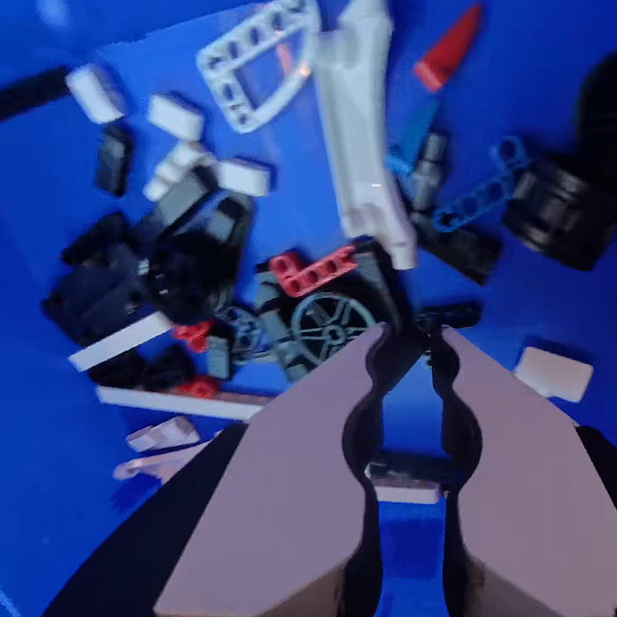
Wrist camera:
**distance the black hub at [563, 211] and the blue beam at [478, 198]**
2.9 cm

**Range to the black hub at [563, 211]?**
12.3 cm

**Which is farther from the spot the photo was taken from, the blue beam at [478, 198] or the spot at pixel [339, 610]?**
the blue beam at [478, 198]

